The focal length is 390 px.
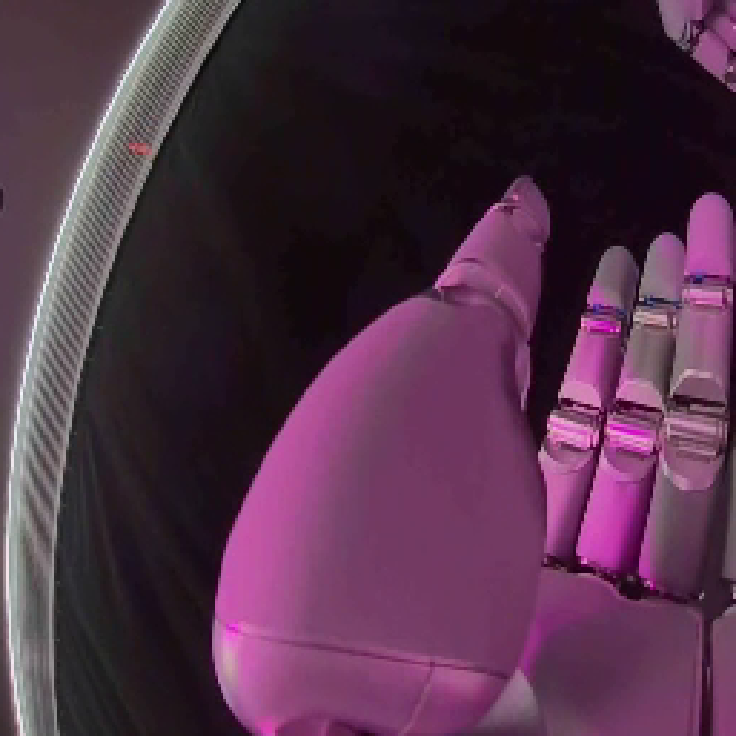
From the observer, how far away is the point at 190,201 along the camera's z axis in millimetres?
972

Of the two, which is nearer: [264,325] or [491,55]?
[491,55]

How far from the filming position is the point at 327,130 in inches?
29.48

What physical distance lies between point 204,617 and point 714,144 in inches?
45.83

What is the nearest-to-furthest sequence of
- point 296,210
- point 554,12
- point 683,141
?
point 683,141 → point 554,12 → point 296,210

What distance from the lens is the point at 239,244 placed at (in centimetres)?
83.0

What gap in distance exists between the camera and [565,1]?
0.521 metres

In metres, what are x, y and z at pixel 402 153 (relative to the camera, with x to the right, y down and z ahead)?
(0.048, -0.300, 0.645)

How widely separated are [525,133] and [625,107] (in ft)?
0.554

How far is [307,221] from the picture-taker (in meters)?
0.734

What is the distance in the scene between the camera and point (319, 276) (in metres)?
0.699

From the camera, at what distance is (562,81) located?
0.511 m

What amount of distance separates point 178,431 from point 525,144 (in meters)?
0.830

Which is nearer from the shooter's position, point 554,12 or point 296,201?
point 554,12

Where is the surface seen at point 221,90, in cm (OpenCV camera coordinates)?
(-46.8, -62.1, 102.4)

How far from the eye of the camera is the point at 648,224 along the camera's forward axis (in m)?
0.428

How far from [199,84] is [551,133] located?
3.715 ft

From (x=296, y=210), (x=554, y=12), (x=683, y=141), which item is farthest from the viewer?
(x=296, y=210)

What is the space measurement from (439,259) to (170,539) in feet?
2.466

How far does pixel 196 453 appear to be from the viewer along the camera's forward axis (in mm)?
809

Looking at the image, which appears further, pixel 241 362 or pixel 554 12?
pixel 241 362

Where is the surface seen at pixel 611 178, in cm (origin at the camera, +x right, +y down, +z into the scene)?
(34.3, -22.6, 46.0)

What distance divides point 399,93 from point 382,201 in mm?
189
